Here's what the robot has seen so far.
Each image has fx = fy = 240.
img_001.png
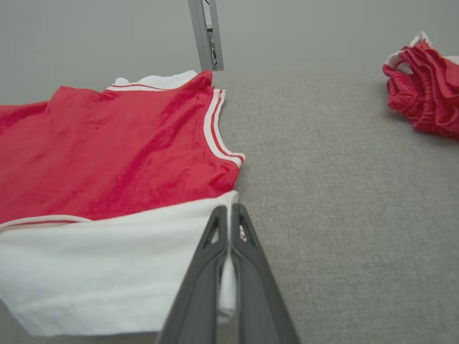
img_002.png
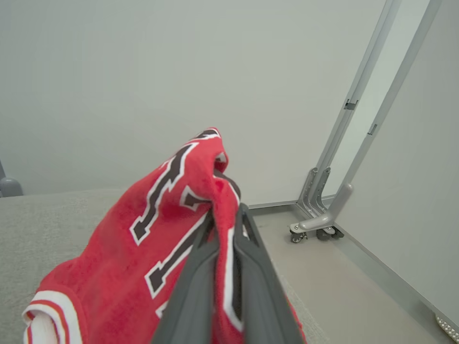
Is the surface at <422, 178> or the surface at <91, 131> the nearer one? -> the surface at <91, 131>
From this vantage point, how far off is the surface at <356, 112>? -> about 828 mm
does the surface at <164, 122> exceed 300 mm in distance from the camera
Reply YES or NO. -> YES
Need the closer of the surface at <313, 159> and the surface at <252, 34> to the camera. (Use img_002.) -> the surface at <252, 34>
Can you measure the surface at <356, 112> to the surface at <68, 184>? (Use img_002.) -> about 913 mm
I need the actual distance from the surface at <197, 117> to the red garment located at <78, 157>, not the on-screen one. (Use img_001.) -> about 126 mm
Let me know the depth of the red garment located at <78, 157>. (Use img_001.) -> about 224 mm
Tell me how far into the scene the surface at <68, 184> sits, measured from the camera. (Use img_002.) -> about 581 mm
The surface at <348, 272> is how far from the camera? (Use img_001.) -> about 136 mm
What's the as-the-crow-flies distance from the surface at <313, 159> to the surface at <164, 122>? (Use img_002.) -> about 569 mm
